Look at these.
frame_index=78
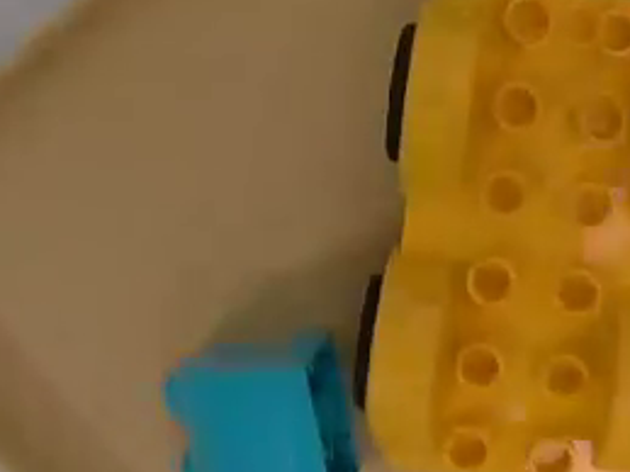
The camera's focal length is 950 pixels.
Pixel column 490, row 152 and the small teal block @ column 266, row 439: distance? 2.7 inches
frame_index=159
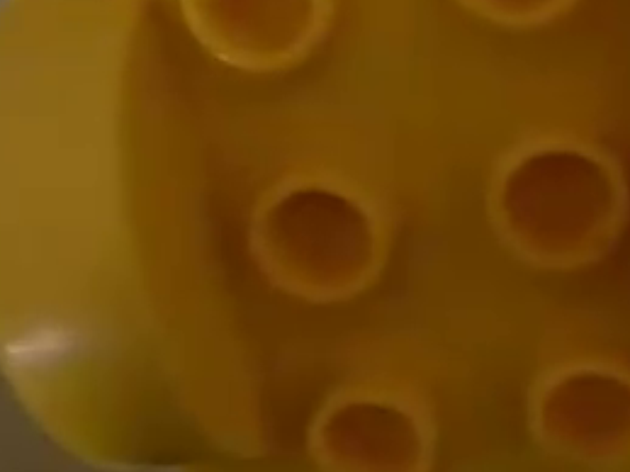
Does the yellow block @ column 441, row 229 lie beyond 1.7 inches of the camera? yes
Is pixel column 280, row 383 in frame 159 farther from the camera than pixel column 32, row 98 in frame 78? no
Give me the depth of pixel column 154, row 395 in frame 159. 2.4 inches
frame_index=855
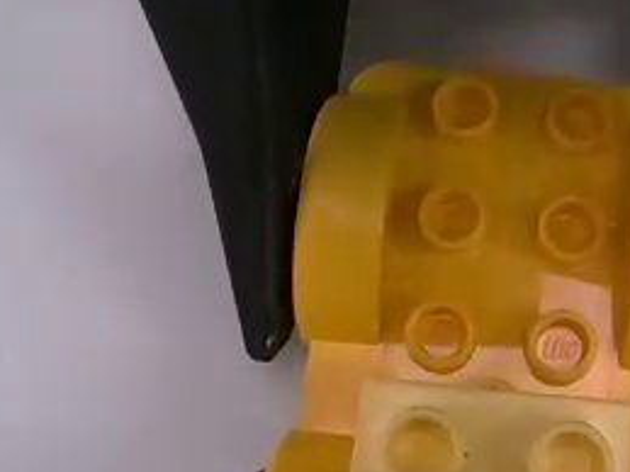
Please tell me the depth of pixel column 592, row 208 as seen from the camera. 4.8 inches
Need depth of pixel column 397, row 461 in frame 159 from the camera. 2.5 inches
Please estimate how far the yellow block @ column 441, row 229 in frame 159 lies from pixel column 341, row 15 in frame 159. 0.6 inches
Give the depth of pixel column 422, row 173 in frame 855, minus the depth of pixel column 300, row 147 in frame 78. -3.1 inches
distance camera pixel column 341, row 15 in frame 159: 2.4 inches
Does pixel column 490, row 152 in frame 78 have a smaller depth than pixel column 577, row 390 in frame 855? no
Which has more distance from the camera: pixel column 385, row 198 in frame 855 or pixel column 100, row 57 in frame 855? pixel column 100, row 57 in frame 855
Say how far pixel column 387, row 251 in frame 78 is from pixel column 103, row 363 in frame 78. 2.6 inches
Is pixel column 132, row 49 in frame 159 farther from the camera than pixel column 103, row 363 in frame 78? no
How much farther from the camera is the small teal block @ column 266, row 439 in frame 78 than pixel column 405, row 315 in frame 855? 2.3 inches
